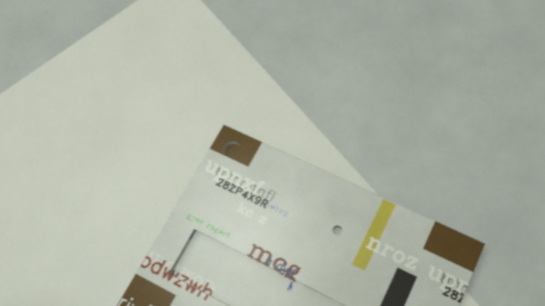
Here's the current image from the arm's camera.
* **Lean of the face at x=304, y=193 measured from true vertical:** 90 deg
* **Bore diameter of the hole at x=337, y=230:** 0.3 in
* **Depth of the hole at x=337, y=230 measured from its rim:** 0.2 in
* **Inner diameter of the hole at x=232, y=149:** 0.5 in
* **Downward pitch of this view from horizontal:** 67 deg
